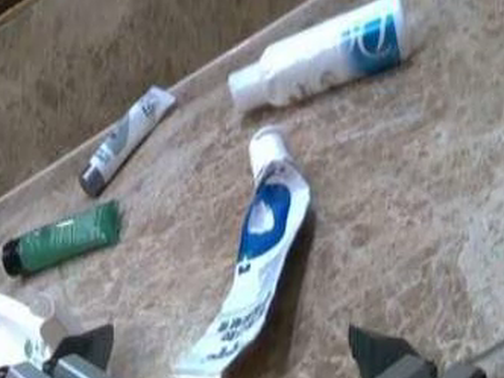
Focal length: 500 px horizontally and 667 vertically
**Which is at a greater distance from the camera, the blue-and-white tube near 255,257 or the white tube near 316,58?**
The white tube

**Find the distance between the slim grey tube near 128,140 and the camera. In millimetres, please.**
About 472 millimetres

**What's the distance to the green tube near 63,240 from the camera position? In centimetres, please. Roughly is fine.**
About 40 centimetres

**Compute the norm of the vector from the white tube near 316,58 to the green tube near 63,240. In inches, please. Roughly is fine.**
About 9 inches

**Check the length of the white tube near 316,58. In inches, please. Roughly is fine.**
About 5 inches

